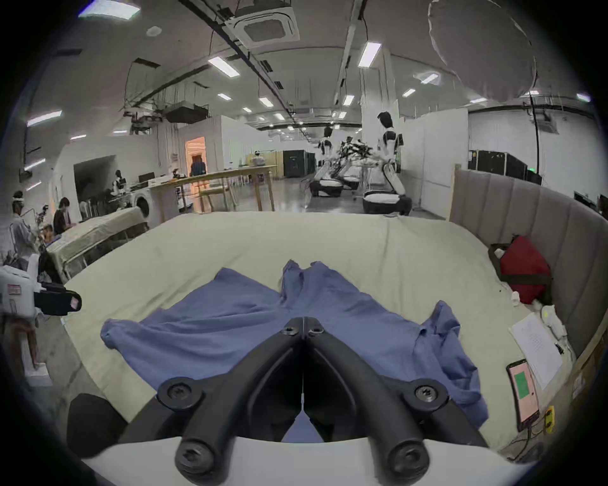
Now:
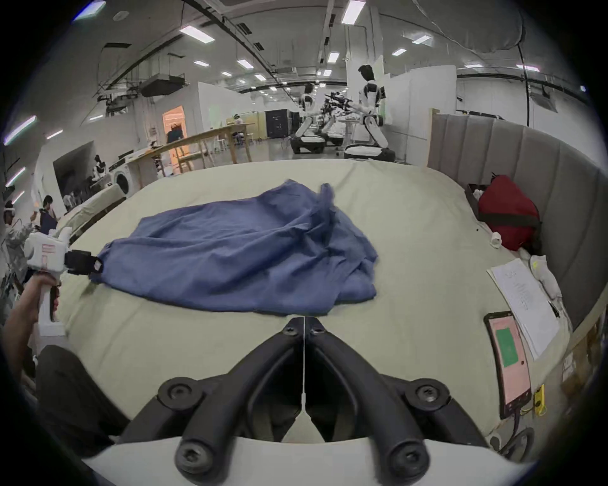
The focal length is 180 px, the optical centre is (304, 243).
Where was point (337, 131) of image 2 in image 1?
[353, 174]
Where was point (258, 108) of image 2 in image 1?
[276, 147]
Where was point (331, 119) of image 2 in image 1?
[348, 163]
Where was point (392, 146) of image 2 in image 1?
[408, 192]
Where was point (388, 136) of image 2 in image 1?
[404, 182]
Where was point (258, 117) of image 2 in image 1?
[276, 156]
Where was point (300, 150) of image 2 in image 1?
[319, 193]
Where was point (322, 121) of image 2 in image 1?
[338, 164]
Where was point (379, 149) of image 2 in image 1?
[397, 196]
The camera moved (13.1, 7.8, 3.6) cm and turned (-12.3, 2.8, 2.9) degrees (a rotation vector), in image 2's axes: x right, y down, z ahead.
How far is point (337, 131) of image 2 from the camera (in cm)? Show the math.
Match in image 1: (353, 174)
Lens distortion: too large to triangulate
Depth ≈ 418.1 cm
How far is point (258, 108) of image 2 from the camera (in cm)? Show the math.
Match in image 1: (276, 147)
Lens distortion: too large to triangulate
Depth ≈ 613.2 cm
